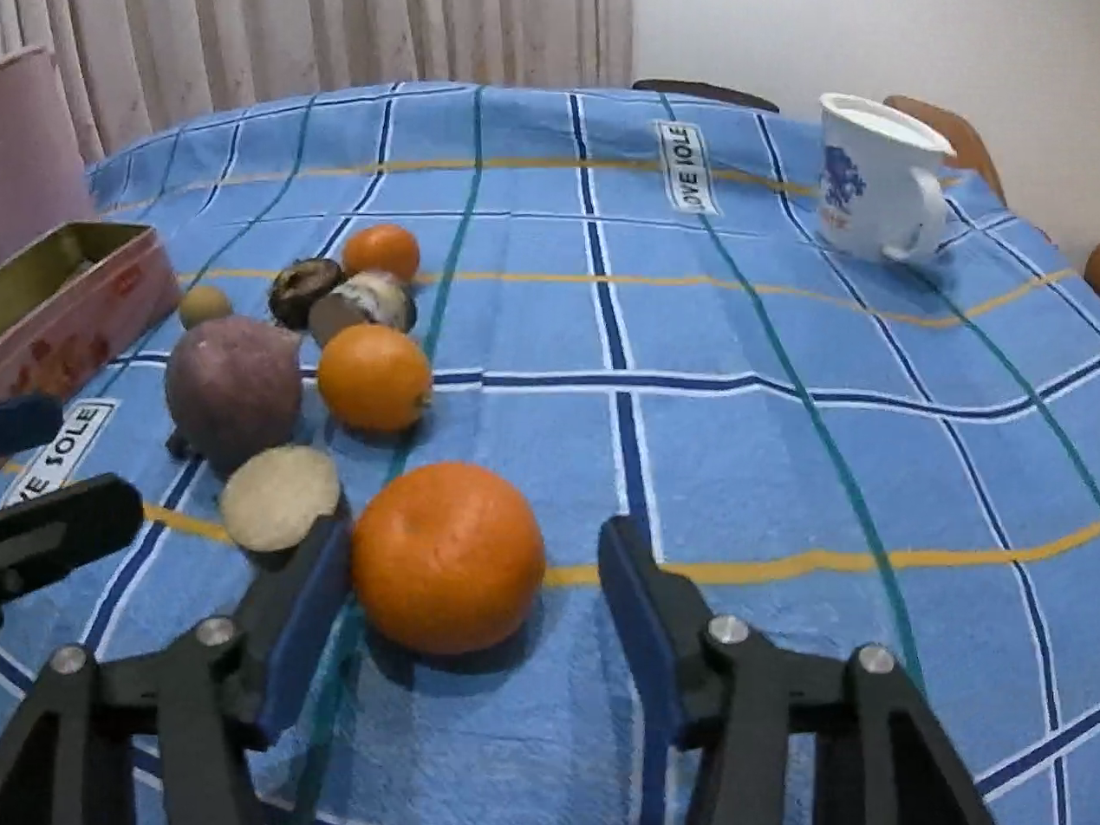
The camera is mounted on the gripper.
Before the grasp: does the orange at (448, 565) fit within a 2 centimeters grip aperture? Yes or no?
No

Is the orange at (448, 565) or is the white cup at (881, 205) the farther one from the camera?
The white cup

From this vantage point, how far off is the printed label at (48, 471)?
16.9 centimeters

